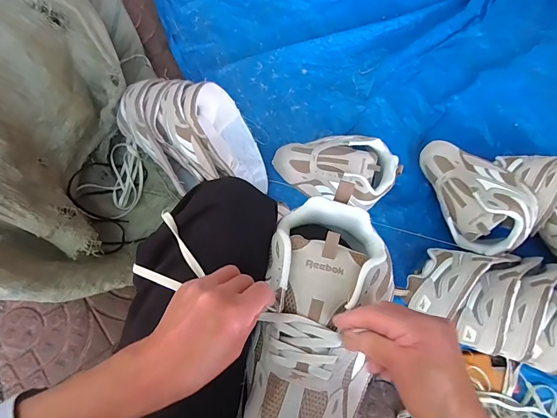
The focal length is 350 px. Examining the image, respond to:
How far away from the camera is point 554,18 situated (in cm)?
91.0

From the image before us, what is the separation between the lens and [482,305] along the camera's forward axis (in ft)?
2.006

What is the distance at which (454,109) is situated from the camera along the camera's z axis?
32.74 inches

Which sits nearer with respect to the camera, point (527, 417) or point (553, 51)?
point (527, 417)

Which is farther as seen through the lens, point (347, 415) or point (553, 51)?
point (553, 51)

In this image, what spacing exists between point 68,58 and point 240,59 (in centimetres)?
36.0

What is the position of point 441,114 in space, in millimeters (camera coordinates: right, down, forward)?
(373, -217, 828)

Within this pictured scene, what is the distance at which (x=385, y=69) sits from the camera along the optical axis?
832 millimetres

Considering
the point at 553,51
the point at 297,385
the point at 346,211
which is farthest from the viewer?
the point at 553,51

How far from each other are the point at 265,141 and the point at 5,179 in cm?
48.0

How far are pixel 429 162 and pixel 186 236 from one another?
59.1 cm

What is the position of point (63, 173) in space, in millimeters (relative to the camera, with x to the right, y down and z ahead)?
(-397, -65, 620)

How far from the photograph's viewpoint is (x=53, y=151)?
1.949 feet

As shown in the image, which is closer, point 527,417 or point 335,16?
point 527,417

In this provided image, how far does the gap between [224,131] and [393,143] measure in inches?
14.95

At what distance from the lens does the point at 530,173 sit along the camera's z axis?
26.34 inches

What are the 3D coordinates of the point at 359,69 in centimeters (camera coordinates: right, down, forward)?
(18.9, -32.9, 83.7)

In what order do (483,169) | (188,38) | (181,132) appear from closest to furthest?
1. (181,132)
2. (483,169)
3. (188,38)

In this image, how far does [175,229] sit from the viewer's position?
32.3 centimetres

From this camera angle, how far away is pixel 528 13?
89.9 centimetres

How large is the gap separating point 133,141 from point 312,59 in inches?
17.88

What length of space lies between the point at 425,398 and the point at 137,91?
63.1cm

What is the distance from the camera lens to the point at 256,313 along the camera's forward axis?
26.3 centimetres
